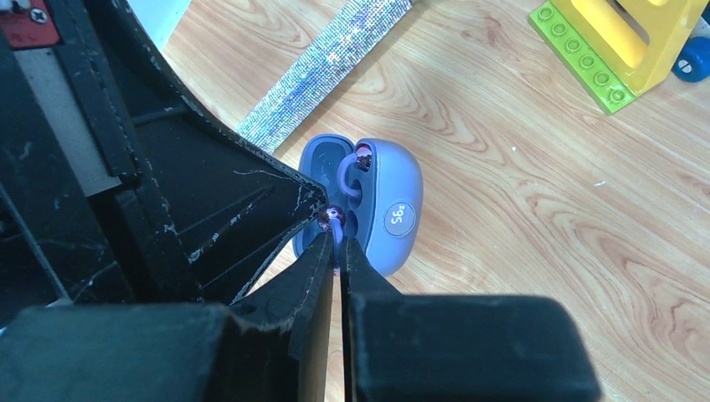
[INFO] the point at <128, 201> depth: 3.2 inches.
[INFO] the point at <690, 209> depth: 9.6 inches.
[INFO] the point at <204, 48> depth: 14.9 inches.
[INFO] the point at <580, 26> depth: 9.9 inches.
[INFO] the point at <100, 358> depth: 1.2 inches.
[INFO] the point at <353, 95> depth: 12.7 inches.
